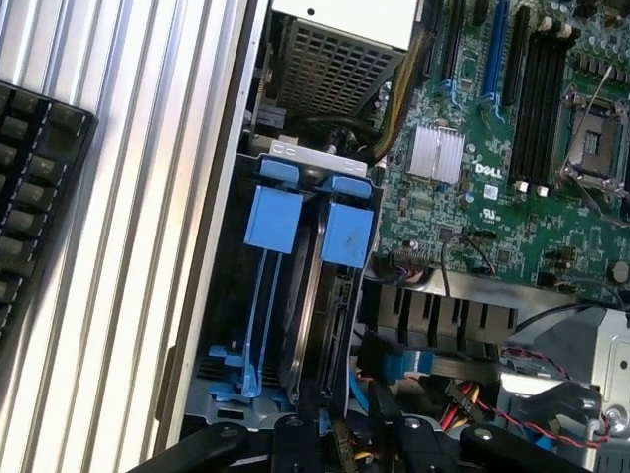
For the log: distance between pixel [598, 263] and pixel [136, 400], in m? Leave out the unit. 0.417
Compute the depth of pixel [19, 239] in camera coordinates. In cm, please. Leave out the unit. 25.7
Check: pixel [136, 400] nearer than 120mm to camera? no
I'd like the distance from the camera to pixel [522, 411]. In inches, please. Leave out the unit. 9.2
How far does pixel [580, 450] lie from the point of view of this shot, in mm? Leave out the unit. 189
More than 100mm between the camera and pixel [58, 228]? yes
